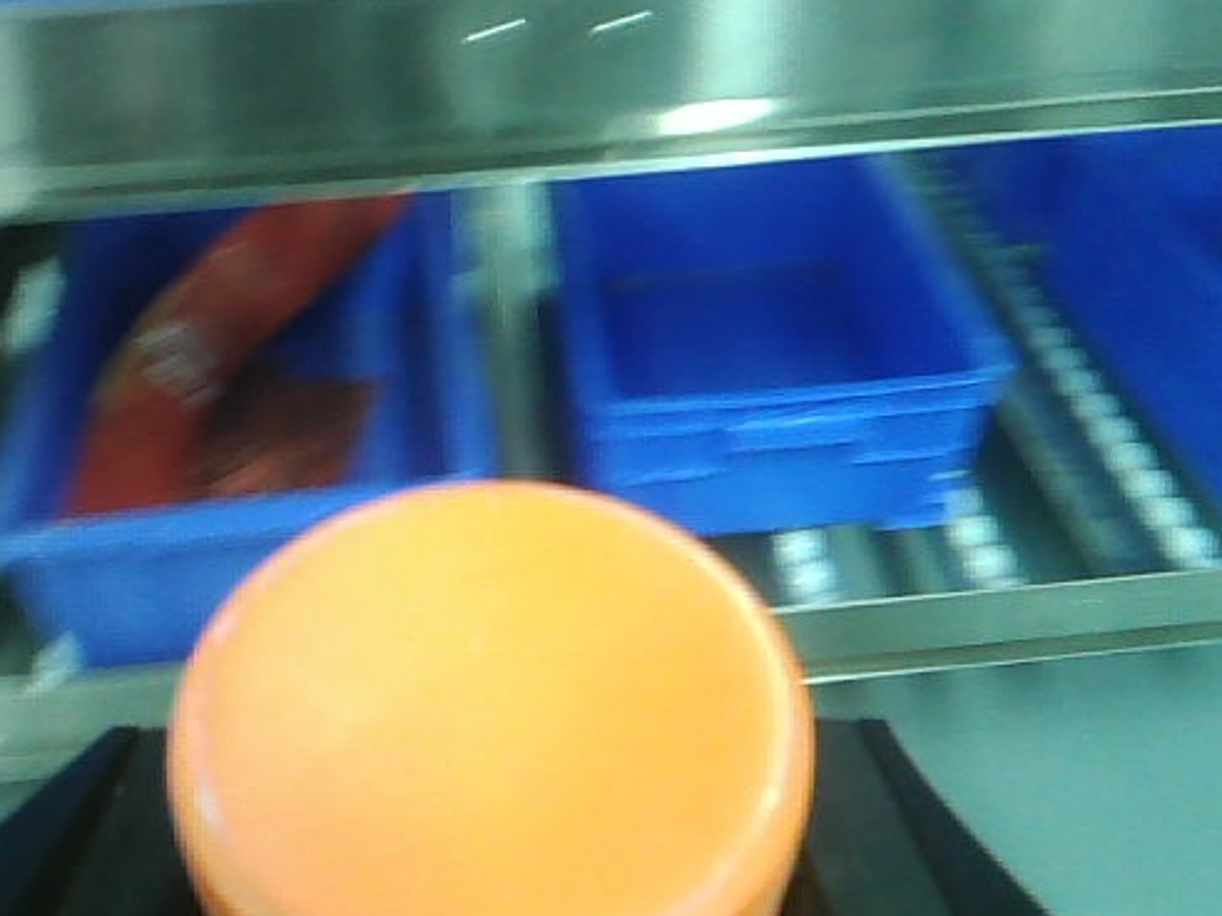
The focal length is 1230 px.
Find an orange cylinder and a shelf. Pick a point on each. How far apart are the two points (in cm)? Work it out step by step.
Orange cylinder: at (494, 733), depth ≈ 9.6 cm
Shelf: at (454, 60), depth ≈ 57.8 cm
Difference in the image plane ≈ 20.6 cm
Depth difference = 57.8 − 9.6 = 48.2 cm
Straight-line distance = √(difference in the image plane² + depth difference²) = √(20.6² + 48.2²) = 52.4 cm
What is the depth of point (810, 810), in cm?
9.5
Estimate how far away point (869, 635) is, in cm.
105.6
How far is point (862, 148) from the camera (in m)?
0.645
